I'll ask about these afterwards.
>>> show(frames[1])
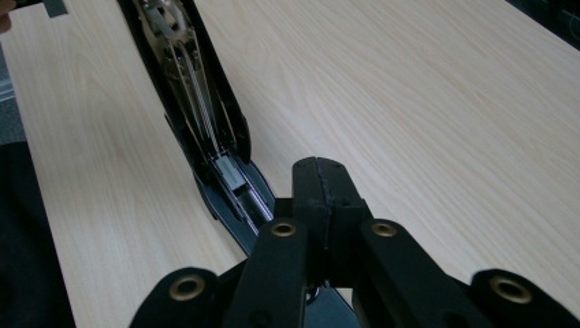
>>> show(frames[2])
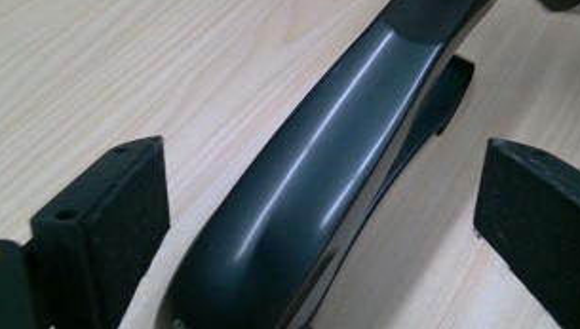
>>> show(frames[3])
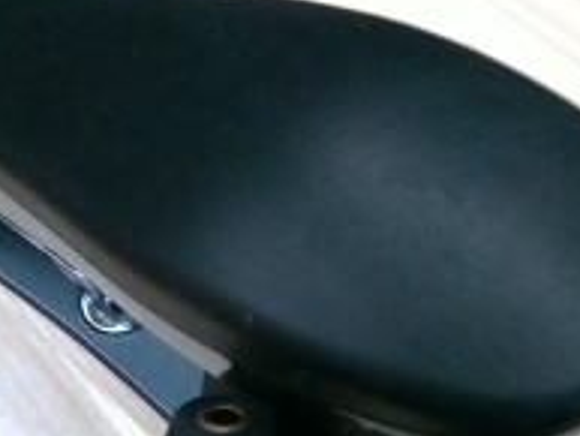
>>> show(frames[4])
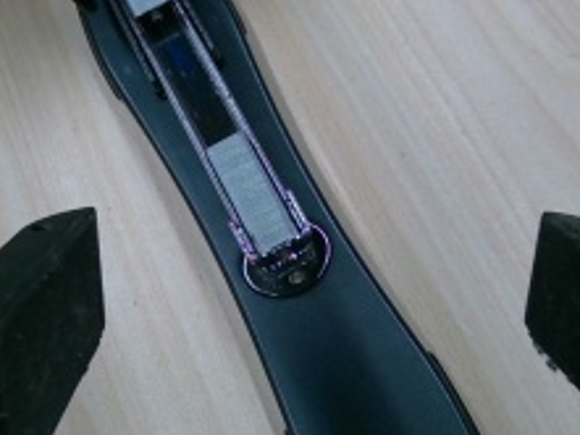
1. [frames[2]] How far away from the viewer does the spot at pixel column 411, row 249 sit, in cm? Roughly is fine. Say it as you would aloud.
Twenty centimetres.
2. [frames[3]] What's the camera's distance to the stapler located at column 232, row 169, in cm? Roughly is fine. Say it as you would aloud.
Seven centimetres.
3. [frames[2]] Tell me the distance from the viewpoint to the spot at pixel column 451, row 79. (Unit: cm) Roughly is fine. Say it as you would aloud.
Twenty-four centimetres.
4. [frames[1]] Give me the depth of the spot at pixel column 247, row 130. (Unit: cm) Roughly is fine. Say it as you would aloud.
Twenty-two centimetres.
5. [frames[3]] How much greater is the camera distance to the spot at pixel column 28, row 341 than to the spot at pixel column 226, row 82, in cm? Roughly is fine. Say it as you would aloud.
Eleven centimetres.
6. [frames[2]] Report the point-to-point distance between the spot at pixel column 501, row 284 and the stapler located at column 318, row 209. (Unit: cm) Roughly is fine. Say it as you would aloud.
Twelve centimetres.
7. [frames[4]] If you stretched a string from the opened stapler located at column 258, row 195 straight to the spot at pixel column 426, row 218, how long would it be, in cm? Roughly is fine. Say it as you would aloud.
Seven centimetres.
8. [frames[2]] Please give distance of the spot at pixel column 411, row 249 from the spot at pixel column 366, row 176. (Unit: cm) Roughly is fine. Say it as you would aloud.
Nine centimetres.
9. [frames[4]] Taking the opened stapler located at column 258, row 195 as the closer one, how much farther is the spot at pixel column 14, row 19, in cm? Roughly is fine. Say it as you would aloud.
Seven centimetres.
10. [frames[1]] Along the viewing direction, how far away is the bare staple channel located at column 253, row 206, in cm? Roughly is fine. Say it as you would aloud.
Twenty-two centimetres.
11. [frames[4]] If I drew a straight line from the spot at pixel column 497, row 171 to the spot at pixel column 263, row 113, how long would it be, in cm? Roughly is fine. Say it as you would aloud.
Eight centimetres.
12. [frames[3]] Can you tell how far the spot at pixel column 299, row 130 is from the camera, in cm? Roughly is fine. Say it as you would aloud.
Seven centimetres.
